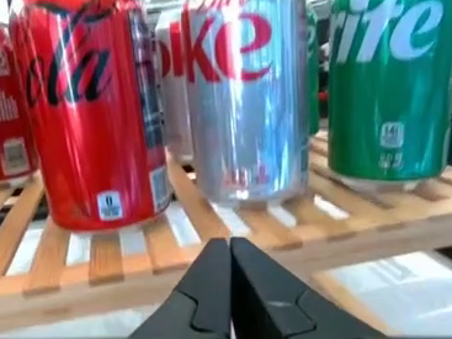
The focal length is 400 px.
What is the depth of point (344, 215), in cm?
21.2
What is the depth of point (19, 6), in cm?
16.7
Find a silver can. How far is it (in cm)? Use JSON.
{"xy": [244, 27], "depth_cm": 18.5}
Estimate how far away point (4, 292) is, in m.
0.162
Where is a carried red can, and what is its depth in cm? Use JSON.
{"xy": [80, 31], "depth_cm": 16.6}
